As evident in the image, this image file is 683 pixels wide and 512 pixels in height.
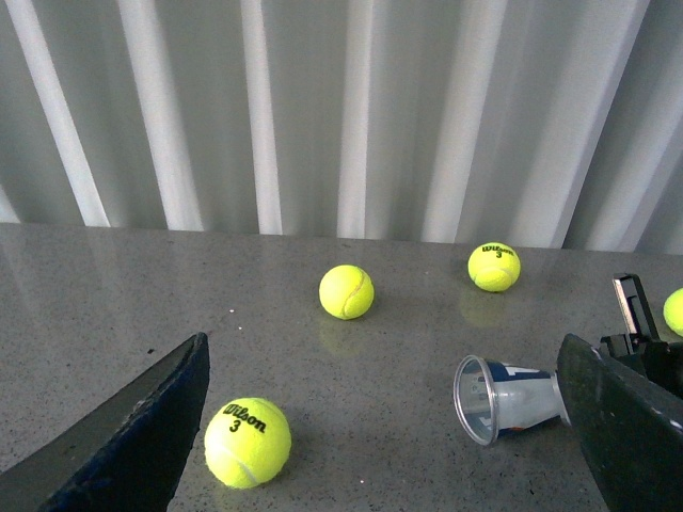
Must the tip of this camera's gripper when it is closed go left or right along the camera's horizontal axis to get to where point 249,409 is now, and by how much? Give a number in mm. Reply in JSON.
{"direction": "left", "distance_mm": 81}

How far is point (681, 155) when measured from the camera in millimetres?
634

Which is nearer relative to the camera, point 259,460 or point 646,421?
point 646,421

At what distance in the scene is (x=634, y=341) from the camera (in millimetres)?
311

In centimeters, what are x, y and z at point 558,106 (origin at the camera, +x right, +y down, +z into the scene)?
(31.6, -22.7, 61.3)

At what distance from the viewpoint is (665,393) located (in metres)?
0.078

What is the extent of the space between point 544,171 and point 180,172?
1.866ft

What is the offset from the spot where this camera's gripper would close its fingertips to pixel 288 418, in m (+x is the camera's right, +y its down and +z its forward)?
(-0.058, 0.127, 0.302)

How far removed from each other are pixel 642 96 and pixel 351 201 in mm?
445

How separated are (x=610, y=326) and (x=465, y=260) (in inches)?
8.68

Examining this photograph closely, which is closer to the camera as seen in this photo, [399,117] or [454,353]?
[454,353]

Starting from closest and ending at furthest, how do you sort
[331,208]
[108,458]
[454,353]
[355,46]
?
[108,458] < [454,353] < [355,46] < [331,208]

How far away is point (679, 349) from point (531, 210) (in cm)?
44.3

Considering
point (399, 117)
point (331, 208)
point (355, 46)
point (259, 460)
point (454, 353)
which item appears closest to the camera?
point (259, 460)

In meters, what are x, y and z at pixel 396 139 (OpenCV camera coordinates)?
(0.083, -0.184, 0.636)

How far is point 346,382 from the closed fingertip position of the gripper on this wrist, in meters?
0.361

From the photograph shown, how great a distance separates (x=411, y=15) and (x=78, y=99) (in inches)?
18.71

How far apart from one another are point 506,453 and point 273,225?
0.484 meters

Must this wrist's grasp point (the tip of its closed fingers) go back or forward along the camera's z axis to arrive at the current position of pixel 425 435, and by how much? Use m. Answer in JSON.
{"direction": "forward", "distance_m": 0.293}

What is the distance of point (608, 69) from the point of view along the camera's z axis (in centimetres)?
56.8

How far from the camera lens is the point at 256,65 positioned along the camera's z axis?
0.571 metres

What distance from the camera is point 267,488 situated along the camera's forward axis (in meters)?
0.344

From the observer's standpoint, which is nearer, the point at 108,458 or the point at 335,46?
the point at 108,458

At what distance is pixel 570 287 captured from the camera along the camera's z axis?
631 millimetres

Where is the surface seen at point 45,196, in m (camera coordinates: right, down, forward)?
(-0.507, -0.113, 0.724)

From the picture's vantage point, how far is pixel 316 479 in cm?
35.2

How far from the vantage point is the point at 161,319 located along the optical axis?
1.701 feet
